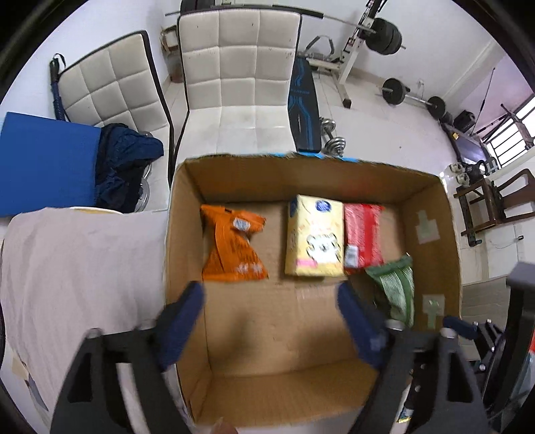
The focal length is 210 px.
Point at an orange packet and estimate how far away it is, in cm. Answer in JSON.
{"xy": [233, 259], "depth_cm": 20.2}
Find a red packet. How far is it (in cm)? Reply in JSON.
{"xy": [363, 244], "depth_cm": 22.5}
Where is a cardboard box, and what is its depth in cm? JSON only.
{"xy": [270, 355], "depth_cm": 20.2}
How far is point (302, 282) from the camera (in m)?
0.23
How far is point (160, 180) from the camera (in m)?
0.53
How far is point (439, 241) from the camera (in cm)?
19.7
